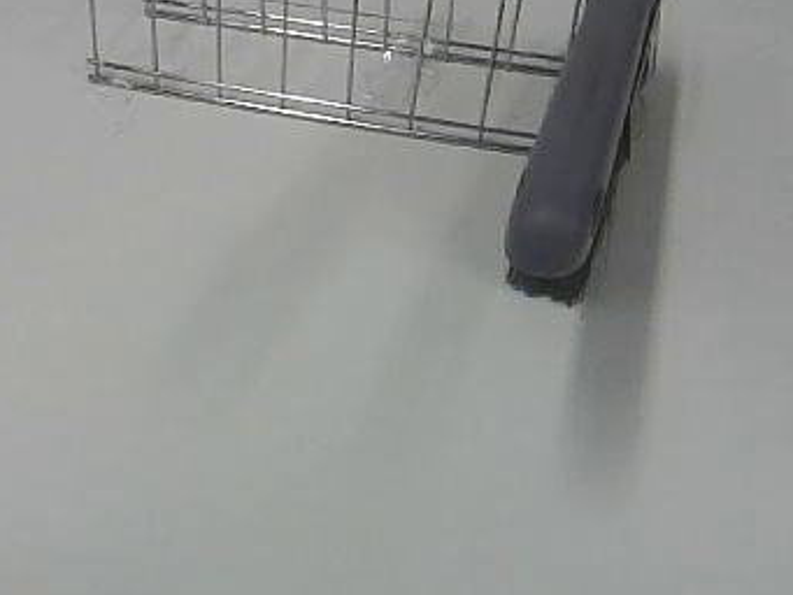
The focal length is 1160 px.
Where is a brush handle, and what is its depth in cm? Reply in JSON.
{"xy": [575, 154], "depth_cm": 41.2}
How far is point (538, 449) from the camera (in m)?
0.484
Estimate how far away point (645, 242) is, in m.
0.573
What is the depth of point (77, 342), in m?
0.518
